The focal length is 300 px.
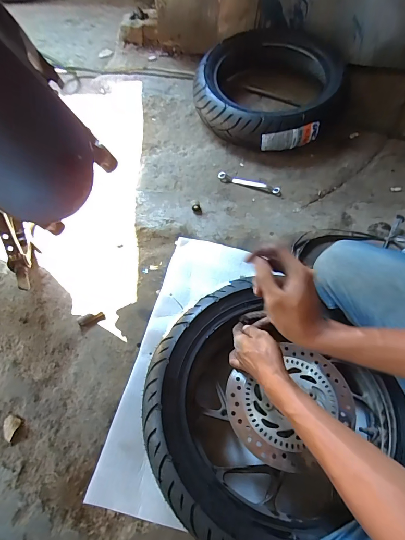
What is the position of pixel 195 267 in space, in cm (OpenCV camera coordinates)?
(-2.0, -0.1, 81.0)

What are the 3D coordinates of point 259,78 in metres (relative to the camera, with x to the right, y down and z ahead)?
(0.203, -0.667, 1.188)

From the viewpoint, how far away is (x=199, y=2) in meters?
1.242

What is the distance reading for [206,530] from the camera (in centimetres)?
38.8

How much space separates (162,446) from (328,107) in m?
1.013

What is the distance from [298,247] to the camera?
860 millimetres

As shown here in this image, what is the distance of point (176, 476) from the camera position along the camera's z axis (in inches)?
16.51

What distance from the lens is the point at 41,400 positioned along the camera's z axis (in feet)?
2.121

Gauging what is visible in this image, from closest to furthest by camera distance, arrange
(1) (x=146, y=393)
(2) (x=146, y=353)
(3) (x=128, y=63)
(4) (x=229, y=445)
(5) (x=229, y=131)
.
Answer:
(1) (x=146, y=393)
(4) (x=229, y=445)
(2) (x=146, y=353)
(5) (x=229, y=131)
(3) (x=128, y=63)

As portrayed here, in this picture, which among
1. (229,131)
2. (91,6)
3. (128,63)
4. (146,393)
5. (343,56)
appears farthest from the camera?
(91,6)

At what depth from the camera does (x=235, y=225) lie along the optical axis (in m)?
0.909

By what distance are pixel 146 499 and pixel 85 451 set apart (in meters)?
0.162

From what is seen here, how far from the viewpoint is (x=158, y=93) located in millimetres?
1232

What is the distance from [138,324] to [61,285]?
0.250 m

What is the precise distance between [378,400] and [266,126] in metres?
0.794

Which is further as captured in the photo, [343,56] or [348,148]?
[343,56]

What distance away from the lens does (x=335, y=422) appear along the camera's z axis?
0.354 m

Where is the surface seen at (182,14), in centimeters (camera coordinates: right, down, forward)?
(-7.9, -94.9, 128.5)

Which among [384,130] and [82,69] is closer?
[384,130]

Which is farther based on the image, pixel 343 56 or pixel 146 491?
pixel 343 56

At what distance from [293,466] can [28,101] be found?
0.577m

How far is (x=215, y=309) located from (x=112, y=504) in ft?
1.397

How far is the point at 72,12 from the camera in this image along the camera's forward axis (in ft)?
5.489
